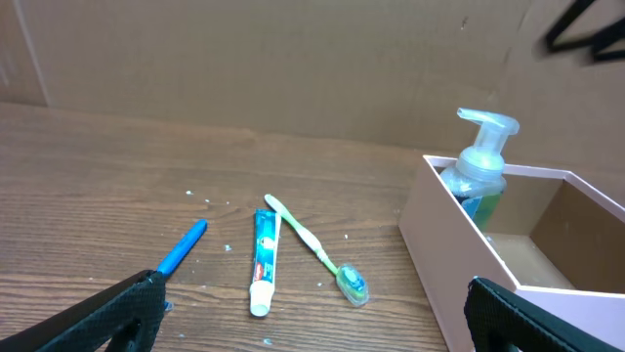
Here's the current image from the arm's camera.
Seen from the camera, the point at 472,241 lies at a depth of 10 in.
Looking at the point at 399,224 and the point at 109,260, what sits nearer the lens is the point at 109,260.
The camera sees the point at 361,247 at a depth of 14 in.
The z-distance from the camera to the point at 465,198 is 12 in.
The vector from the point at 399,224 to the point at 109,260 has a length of 13 in.
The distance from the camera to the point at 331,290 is 12 in.
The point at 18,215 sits 13 in from the camera.
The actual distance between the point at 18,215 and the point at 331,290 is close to 13 in.
